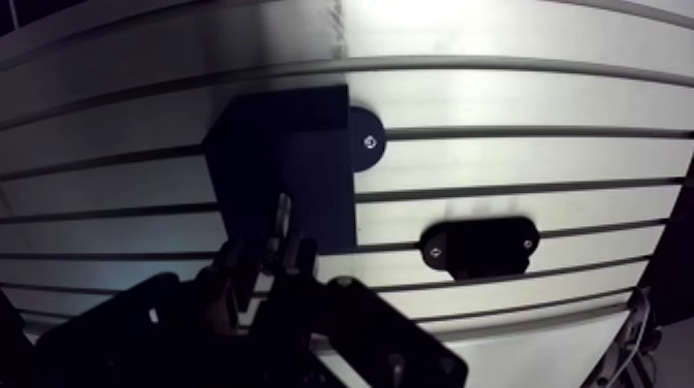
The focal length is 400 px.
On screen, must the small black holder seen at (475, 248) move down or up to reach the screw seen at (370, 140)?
up
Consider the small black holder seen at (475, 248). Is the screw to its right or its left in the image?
left
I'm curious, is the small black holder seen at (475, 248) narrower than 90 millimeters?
yep
